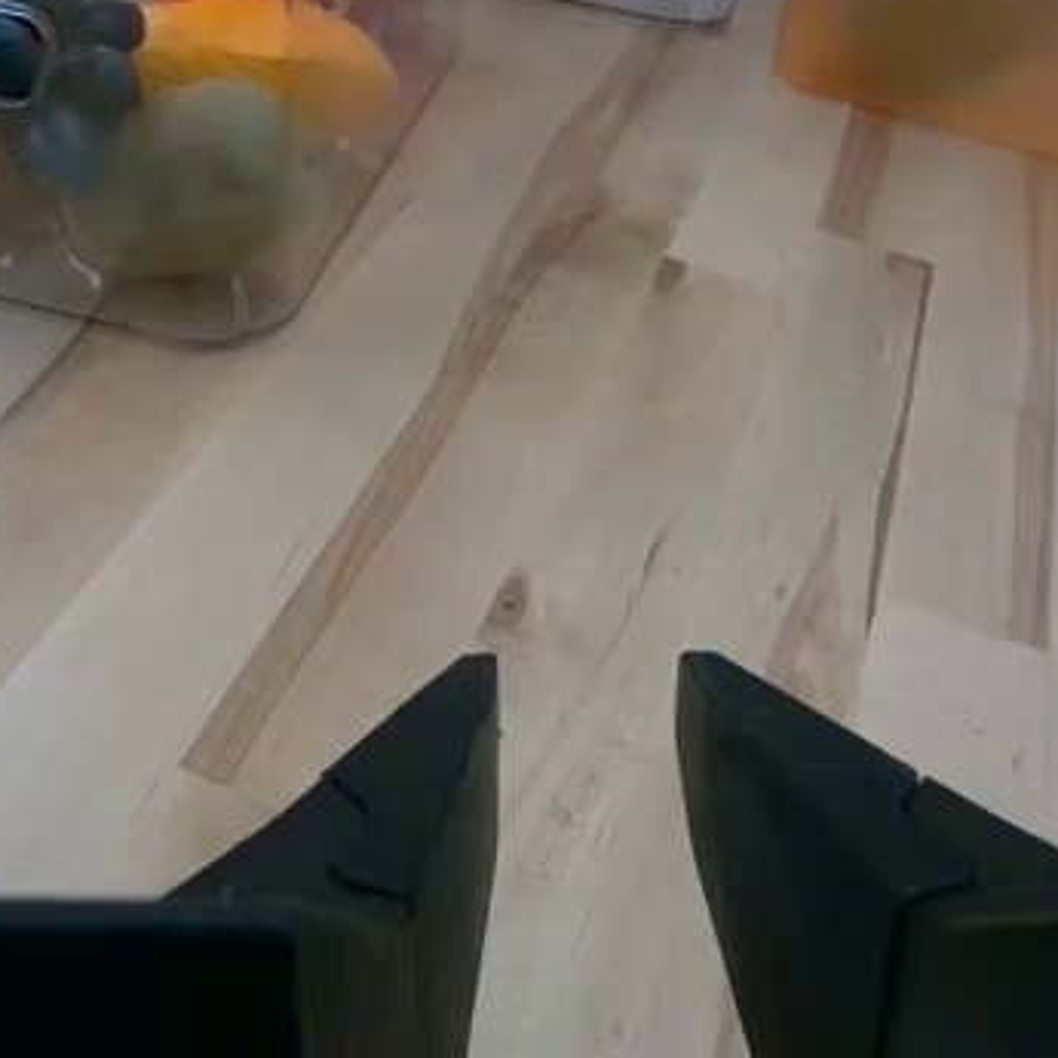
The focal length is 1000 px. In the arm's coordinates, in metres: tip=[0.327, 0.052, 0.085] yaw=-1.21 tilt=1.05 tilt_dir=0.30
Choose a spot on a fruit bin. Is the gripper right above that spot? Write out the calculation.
Fruit bin: pixel (84, 136)
Going straight down, the gripper lands at: (509, 963)
Error right in the picture ≈ -0.110 m
Error up in the picture ≈ 0.170 m
Picture right, in the arm's axes = (cos(yaw), sin(yaw)) = (cos(-1.21), sin(-1.21)) = (0.353, -0.936)
Picture up, in the arm's axes = (-sin(yaw), cos(yaw)) = (0.936, 0.353)
Move = error right * picture right + error up * picture up = -0.110 * (0.353, -0.936) + 0.170 * (0.936, 0.353) = (0.120, 0.163) m
New position = tip + move = (0.327, 0.052) + (0.120, 0.163) = (0.447, 0.215) m
Length of the move = sqrt(0.120^2 + 0.163^2) = 0.202 m
Lined up (within 0.02 m)? 0.202 >= 0.02, so no
